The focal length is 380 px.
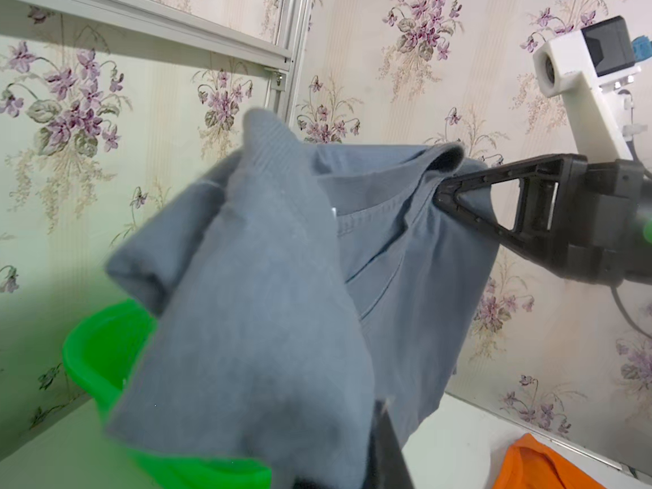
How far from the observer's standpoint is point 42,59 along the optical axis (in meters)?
0.330

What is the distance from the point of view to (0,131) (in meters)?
0.324

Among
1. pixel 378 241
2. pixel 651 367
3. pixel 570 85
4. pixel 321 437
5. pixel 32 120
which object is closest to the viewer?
pixel 321 437

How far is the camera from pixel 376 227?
0.192 m

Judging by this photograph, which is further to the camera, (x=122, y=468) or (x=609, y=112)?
(x=122, y=468)

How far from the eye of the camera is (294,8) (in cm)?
58.1

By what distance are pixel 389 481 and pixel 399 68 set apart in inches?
23.61

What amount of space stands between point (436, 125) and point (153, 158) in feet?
1.334

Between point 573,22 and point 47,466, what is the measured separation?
0.765m

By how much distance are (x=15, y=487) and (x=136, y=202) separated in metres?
0.264

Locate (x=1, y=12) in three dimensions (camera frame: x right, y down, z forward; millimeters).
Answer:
(-248, -168, 297)

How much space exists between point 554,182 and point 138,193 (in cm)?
44.1

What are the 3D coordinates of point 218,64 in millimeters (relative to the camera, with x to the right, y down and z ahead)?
(-145, -232, 513)

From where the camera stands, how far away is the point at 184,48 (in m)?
0.455

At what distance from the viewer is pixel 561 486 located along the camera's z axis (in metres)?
0.438

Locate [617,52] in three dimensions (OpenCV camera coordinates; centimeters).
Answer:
(17.4, -10.7, 20.4)

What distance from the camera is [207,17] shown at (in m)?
0.469

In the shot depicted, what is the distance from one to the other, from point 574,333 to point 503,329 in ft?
0.337

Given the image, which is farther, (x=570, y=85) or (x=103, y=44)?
(x=103, y=44)

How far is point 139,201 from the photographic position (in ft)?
1.558

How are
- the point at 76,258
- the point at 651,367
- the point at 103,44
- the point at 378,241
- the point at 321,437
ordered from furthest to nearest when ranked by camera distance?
the point at 651,367, the point at 76,258, the point at 103,44, the point at 378,241, the point at 321,437

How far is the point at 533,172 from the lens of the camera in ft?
0.735
